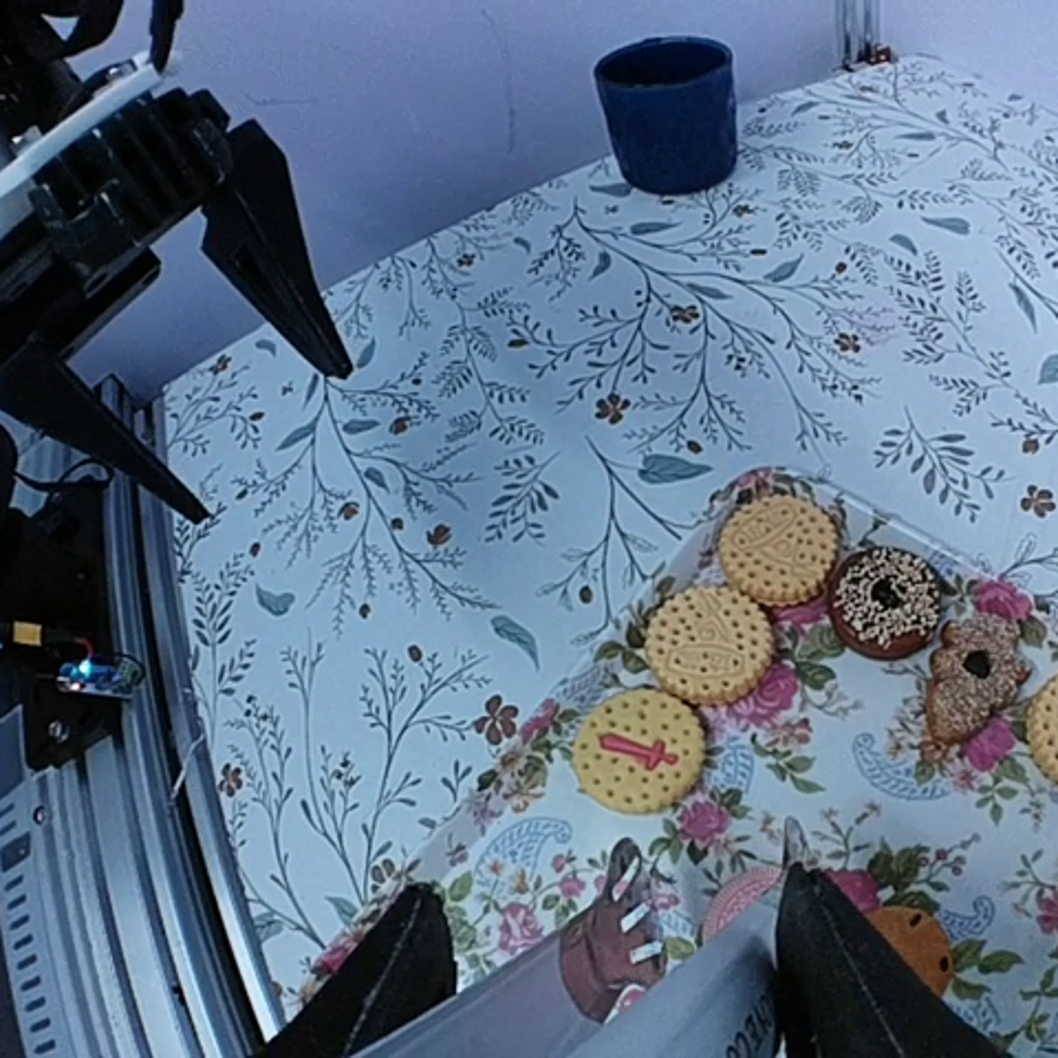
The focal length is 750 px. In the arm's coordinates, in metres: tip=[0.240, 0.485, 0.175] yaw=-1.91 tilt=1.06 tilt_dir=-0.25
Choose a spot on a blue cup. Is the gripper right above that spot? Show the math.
Blue cup: pixel (666, 87)
Where the gripper would land: (704, 952)
Error right in the image ≈ 0.029 m (as if seen from straight overhead; perspective puts the point's pixel left of the landing spot)
Error up in the image ≈ 0.430 m
Image right, in the arm's axes = (cos(yaw), sin(yaw)) = (cos(-1.91), sin(-1.91)) = (-0.333, -0.943)
Image up, in the arm's axes = (-sin(yaw), cos(yaw)) = (0.943, -0.333)
Move = error right * image right + error up * image up = 0.029 * (-0.333, -0.943) + 0.430 * (0.943, -0.333) = (0.396, -0.171) m
Target = tip + move = (0.240, 0.485) + (0.396, -0.171) = (0.636, 0.314) m
Length of the move = sqrt(0.396^2 + (-0.171)^2) = 0.431 m
Lined up (within 0.02 m)? 0.431 >= 0.02, so no
